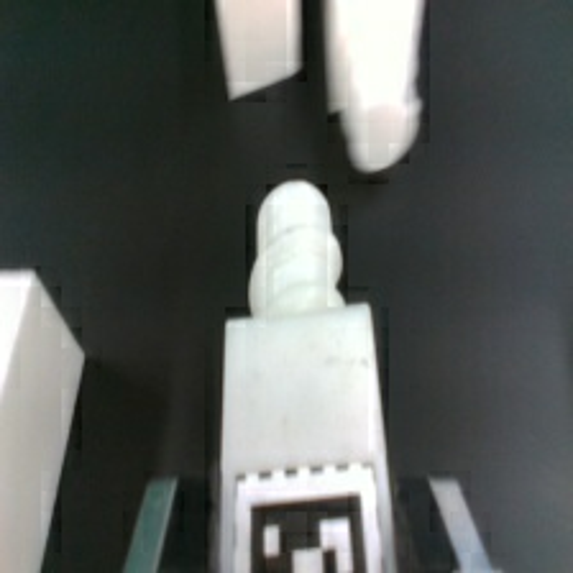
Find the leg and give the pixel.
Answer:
(303, 359)

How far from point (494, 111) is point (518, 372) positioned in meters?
0.06

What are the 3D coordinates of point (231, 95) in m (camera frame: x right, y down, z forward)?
(-0.026, -0.045, 0.175)

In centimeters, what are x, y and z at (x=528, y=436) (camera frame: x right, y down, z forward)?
(6.9, 2.5, 11.8)

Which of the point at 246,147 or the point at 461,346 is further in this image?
the point at 246,147

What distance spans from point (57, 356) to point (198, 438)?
0.151 ft

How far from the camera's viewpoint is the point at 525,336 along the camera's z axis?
5.00 inches

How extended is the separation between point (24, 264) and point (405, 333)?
14.5cm

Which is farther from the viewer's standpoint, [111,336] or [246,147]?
[246,147]

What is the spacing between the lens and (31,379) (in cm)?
11.7

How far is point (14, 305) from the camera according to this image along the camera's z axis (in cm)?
11.3

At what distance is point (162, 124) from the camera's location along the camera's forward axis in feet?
0.57

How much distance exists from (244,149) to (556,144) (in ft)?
0.38

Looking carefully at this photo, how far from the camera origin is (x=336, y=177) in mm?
155

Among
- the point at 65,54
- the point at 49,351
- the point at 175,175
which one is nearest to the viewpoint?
the point at 49,351

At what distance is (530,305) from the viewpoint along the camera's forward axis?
0.13 m

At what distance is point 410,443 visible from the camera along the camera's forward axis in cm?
12.1

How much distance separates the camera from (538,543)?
11.0 centimetres
